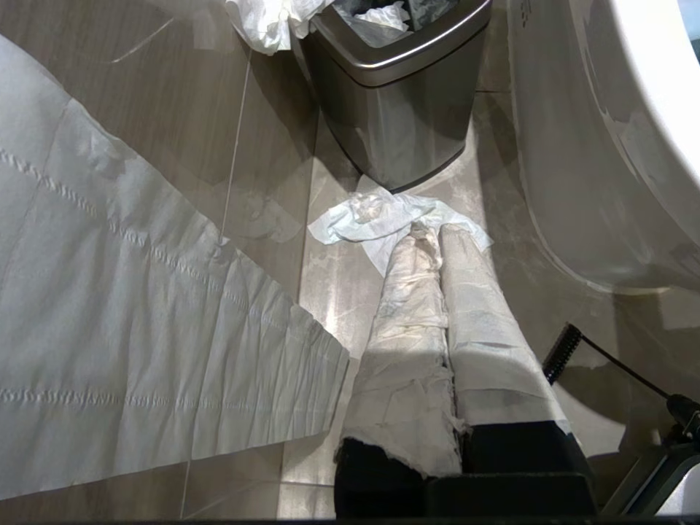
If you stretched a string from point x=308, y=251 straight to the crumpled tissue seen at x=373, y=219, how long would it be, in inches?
4
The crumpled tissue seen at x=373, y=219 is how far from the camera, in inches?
29
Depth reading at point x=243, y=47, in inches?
20
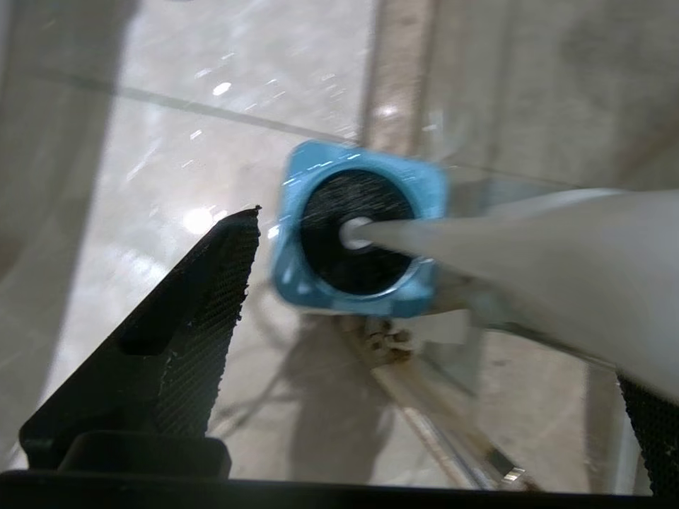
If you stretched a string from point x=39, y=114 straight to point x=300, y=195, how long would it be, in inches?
11
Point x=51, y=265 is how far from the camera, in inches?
16
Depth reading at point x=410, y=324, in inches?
13
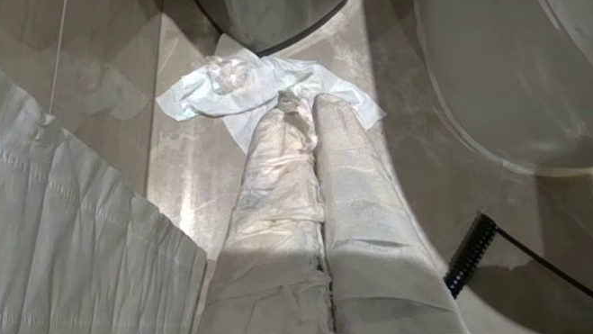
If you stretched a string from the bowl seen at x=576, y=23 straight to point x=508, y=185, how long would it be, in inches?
16
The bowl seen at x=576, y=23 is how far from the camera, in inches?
14
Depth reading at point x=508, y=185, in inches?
28
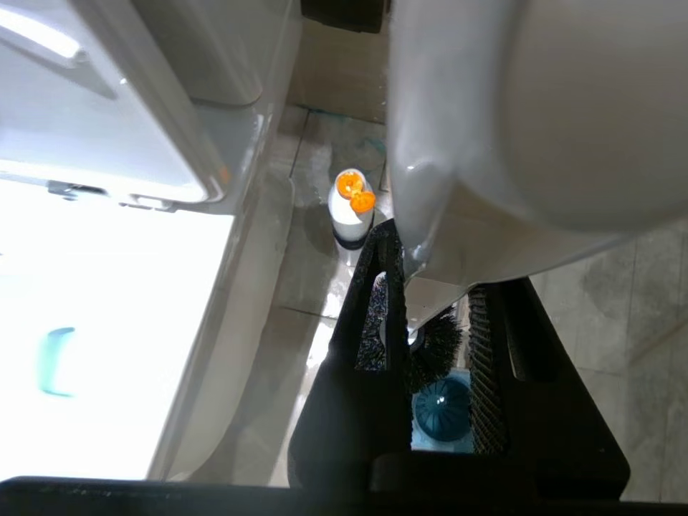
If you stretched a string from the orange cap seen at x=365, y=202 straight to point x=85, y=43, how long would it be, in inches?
14
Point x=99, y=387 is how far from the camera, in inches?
15
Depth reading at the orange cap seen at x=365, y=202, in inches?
22
